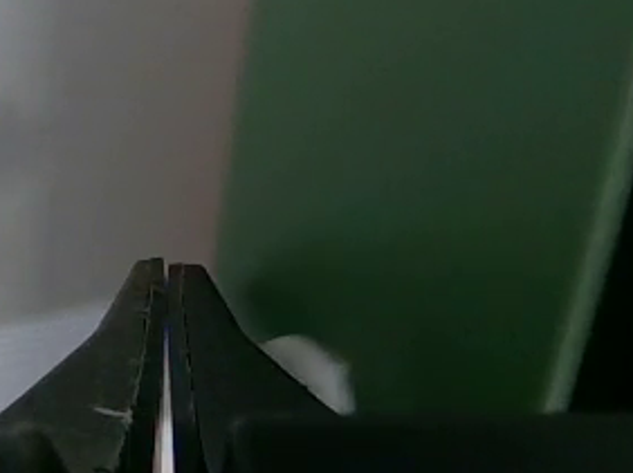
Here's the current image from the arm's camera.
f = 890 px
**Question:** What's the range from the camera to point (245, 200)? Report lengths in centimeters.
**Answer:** 16.9 centimeters

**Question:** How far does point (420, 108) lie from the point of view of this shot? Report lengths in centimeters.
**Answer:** 13.3 centimeters

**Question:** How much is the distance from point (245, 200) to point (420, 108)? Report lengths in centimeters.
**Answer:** 4.8 centimeters

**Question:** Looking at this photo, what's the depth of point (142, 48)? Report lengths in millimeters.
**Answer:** 216 millimeters

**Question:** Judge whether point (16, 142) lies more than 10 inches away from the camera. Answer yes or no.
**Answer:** no

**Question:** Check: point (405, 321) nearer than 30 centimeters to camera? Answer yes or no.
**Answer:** yes

